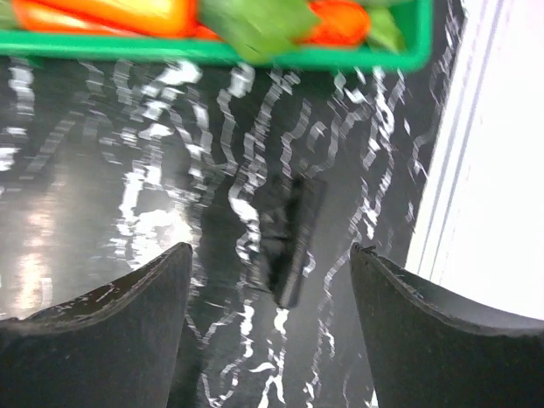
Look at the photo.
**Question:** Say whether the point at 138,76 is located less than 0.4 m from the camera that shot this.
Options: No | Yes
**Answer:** Yes

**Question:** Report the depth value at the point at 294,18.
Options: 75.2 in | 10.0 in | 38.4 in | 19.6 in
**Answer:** 10.0 in

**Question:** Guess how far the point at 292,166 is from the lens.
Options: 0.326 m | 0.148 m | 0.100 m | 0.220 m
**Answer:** 0.326 m

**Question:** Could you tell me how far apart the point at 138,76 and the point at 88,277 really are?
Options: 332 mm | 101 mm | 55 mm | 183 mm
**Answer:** 183 mm

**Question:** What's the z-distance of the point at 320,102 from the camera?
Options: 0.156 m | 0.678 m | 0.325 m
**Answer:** 0.325 m

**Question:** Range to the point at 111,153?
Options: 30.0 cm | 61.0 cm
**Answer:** 30.0 cm

